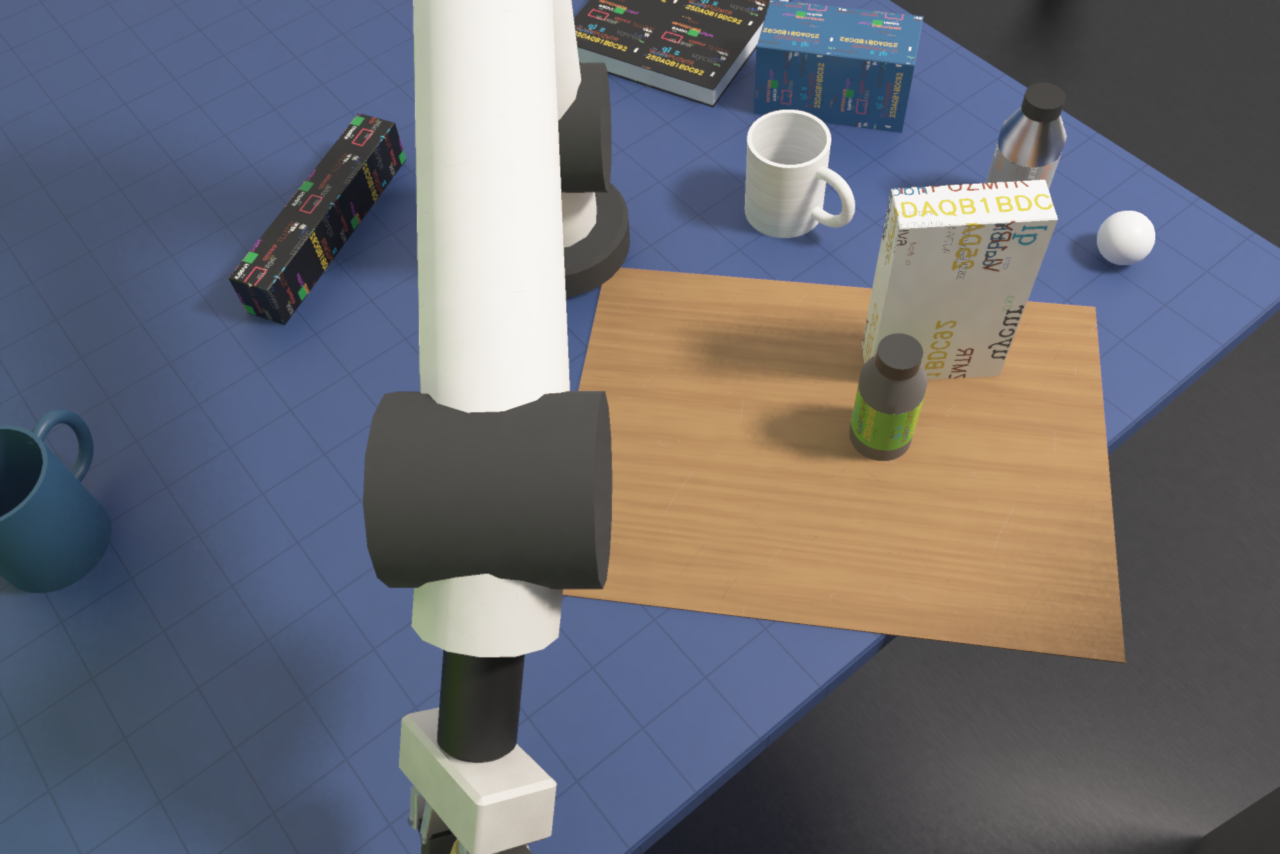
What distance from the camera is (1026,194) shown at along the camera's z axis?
72.4 cm

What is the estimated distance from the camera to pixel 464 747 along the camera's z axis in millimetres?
544

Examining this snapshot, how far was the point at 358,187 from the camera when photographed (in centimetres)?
95.8

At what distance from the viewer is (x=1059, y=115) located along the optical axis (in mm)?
850

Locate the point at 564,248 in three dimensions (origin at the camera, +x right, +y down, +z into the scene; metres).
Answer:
(-0.061, -0.143, 0.901)

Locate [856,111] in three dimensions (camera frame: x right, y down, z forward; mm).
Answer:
(193, -281, 997)

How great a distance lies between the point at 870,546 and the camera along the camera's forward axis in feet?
2.56

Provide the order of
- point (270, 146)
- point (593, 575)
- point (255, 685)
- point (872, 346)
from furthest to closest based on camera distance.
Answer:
point (270, 146) → point (872, 346) → point (255, 685) → point (593, 575)

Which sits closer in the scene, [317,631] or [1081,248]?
[317,631]

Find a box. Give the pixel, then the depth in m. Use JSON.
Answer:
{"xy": [836, 64], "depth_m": 0.961}

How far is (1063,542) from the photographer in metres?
0.78

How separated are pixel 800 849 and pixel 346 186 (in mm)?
1114

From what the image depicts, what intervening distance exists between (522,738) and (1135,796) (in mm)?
1203

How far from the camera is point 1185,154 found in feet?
7.41

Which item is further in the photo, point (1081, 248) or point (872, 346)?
point (1081, 248)

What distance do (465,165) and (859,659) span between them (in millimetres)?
418

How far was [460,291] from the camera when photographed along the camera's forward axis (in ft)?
1.70

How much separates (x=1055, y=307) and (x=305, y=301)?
1.997 feet
